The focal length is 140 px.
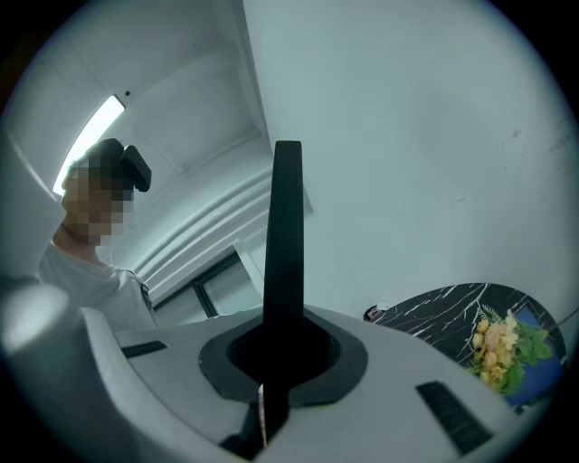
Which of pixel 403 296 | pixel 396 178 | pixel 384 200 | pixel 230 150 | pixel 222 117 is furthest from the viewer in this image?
pixel 230 150

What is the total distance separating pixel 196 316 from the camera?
157.8cm

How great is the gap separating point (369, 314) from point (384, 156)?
56.14 inches

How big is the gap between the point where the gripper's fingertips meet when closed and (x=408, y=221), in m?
0.70

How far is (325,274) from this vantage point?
1427 millimetres

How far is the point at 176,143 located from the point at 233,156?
2.814ft

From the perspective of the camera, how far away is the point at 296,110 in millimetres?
736

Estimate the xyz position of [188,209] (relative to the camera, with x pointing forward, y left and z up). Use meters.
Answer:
(1.624, 1.407, 0.321)

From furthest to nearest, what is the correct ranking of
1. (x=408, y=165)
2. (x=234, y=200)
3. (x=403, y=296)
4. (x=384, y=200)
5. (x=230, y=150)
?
(x=230, y=150)
(x=234, y=200)
(x=403, y=296)
(x=384, y=200)
(x=408, y=165)

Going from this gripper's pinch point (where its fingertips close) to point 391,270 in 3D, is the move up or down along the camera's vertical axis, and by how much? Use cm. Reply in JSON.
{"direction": "down", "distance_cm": 21.5}

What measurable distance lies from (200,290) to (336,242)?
1932mm

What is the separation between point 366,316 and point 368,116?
5.437 feet

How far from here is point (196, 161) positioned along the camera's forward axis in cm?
176.7

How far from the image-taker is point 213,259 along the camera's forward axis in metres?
1.53

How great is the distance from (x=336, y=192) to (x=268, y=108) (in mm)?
996

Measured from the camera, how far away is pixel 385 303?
109.9 cm

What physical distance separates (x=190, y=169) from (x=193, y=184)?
0.31m

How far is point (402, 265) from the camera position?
2.263 ft

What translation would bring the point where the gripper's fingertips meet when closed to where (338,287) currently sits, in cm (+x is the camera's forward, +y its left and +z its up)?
(127.5, -52.7, -53.8)

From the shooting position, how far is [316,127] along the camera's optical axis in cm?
70.2

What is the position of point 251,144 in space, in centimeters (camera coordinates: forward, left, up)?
(182.4, 60.0, 134.0)

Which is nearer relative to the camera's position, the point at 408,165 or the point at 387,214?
the point at 408,165

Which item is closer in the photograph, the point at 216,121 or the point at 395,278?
the point at 395,278

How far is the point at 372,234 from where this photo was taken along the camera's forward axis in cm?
83.9

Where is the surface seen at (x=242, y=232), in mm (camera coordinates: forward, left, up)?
(1586, 582, -3)

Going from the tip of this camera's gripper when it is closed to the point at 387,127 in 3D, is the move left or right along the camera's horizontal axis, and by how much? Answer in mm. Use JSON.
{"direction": "right", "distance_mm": 365}
